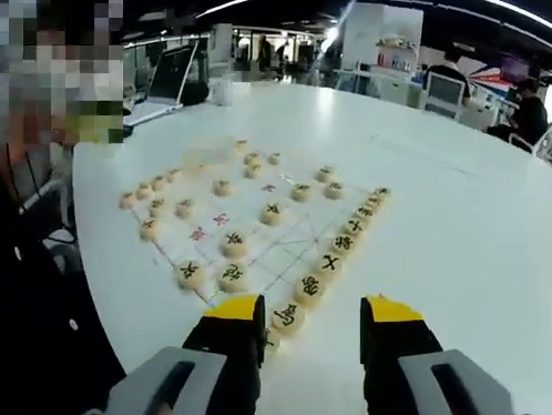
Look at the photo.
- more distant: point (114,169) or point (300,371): point (114,169)
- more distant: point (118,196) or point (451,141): point (451,141)
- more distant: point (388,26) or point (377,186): point (388,26)
